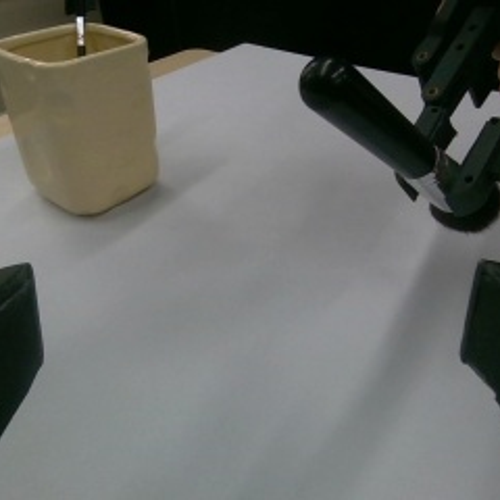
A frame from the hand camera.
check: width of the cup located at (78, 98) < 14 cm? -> Yes
